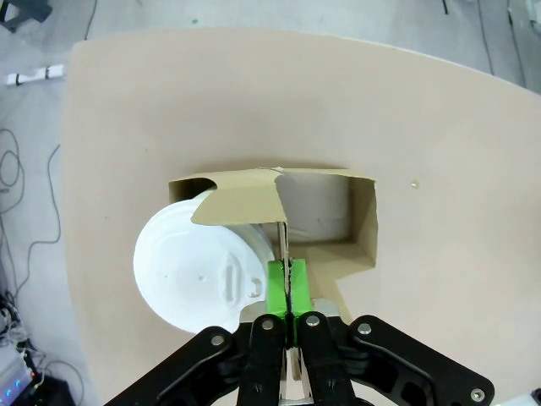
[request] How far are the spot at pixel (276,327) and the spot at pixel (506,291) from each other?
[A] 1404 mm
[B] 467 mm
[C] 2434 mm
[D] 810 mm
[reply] [B]
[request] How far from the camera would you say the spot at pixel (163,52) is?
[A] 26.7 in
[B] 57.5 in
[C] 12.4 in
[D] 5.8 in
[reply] [C]
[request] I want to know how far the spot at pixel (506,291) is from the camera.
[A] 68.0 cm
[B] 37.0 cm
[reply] [B]
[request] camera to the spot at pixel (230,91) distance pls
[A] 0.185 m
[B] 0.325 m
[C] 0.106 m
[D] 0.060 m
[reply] [B]
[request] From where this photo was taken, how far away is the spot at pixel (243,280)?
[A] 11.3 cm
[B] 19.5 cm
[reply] [B]
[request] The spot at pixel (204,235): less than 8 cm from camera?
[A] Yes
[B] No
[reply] [B]
